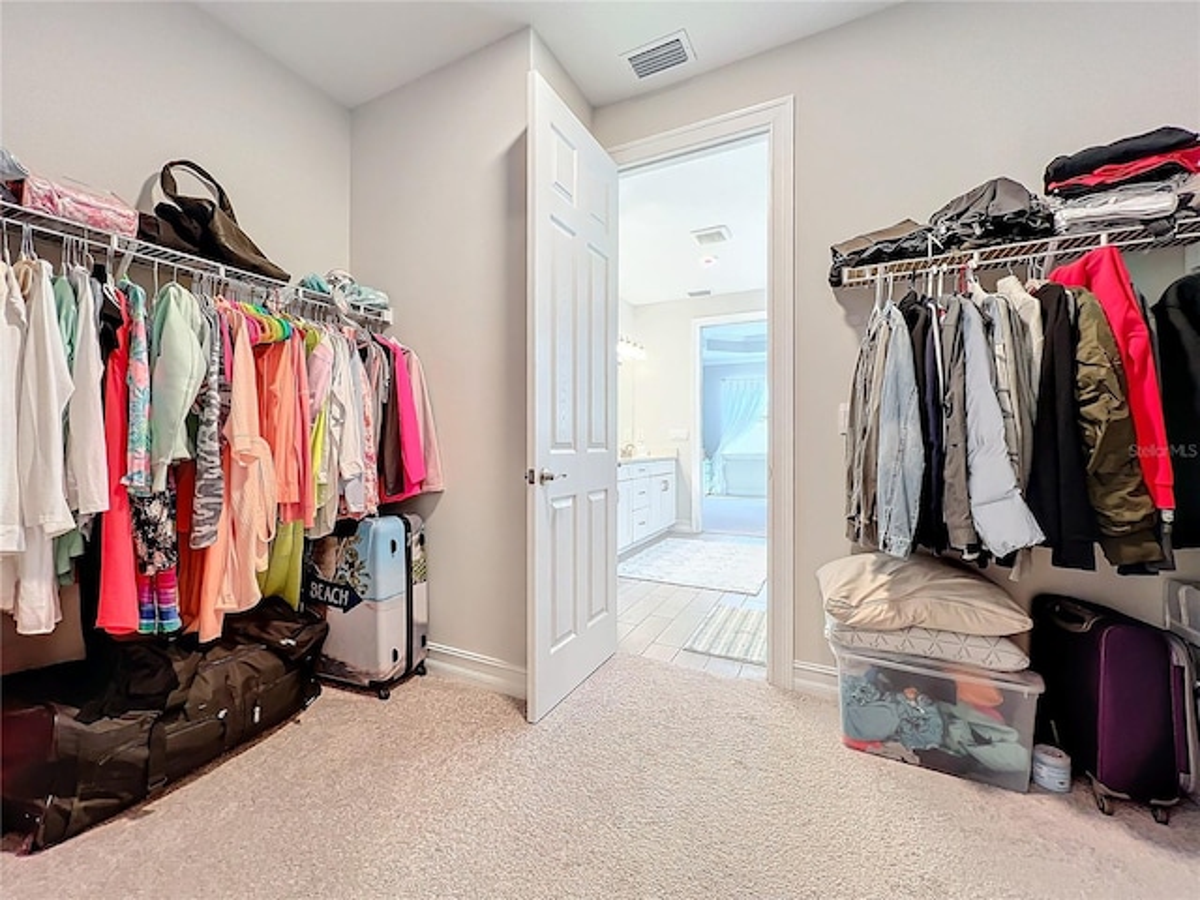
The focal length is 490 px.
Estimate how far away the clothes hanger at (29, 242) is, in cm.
127.5
